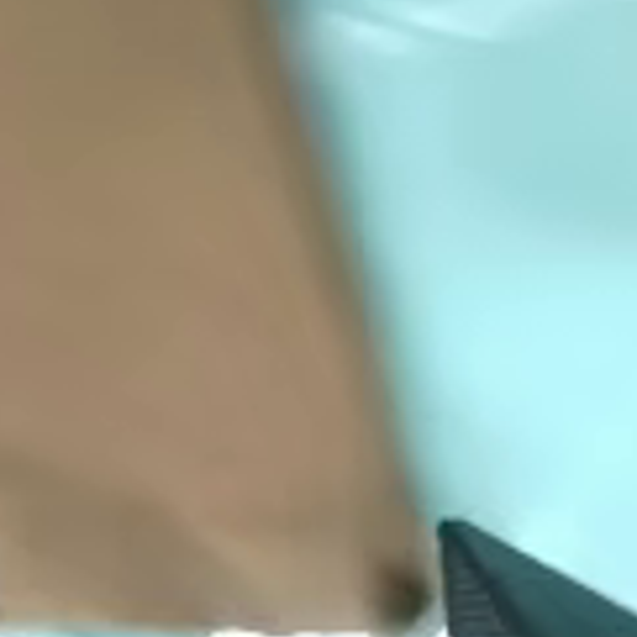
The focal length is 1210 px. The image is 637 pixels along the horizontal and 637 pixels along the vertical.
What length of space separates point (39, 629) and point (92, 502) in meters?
0.065

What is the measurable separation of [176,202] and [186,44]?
0.035 metres

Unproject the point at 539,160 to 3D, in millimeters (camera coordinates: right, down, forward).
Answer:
(37, -27, 208)

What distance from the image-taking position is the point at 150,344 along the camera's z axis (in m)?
0.278

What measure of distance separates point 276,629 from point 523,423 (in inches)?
3.92

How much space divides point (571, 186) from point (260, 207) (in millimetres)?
65

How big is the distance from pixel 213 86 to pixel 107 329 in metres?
0.073

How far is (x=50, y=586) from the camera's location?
34.5cm

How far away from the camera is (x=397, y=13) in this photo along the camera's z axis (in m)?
0.210

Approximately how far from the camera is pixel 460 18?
0.205 m

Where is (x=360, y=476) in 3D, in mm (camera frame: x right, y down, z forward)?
(9, 34, 261)

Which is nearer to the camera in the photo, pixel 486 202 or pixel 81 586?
pixel 486 202

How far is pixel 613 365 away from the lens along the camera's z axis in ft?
0.712

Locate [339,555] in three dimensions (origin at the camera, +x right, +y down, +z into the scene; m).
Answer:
(0.005, 0.054, 0.275)

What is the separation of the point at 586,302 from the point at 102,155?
109 mm

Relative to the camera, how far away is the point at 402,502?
0.845 feet

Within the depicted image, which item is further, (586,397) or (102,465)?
(102,465)

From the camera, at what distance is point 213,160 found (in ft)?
0.804

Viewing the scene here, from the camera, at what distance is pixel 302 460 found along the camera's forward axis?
268mm

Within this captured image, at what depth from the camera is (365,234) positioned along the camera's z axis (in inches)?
9.18
